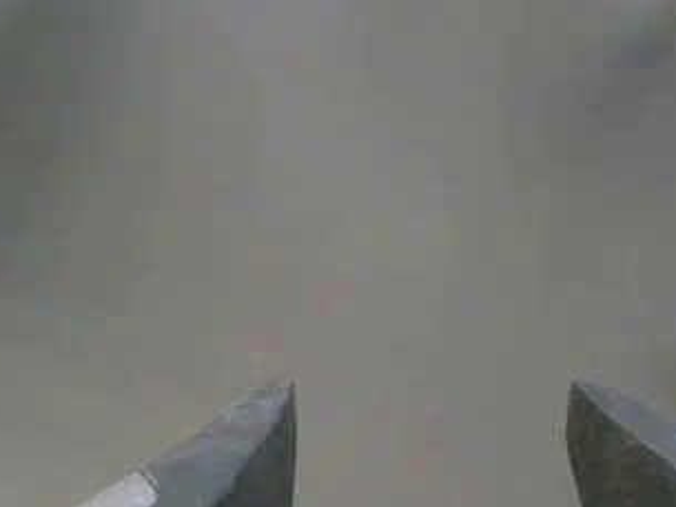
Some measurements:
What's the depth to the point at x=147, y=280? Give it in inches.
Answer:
The depth is 13.1 in.
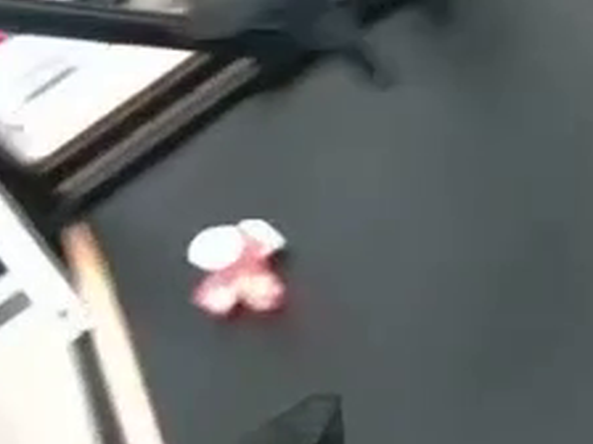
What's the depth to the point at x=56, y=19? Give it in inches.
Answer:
The depth is 23.9 in.
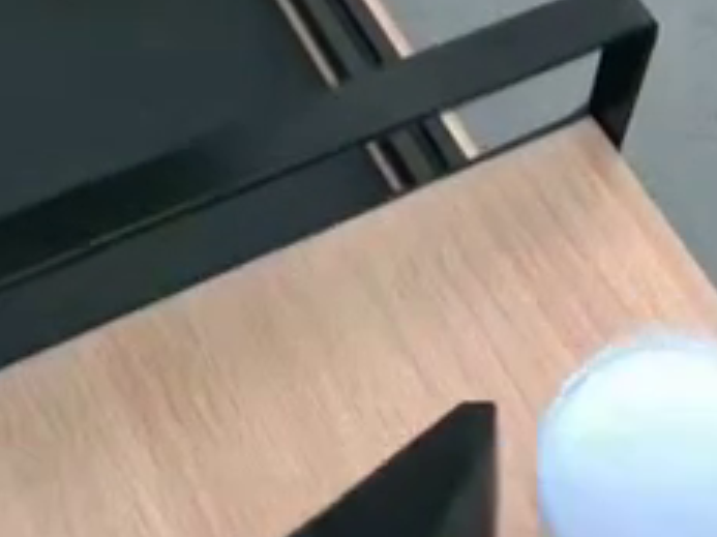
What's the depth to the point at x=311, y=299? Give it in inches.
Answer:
The depth is 6.6 in.
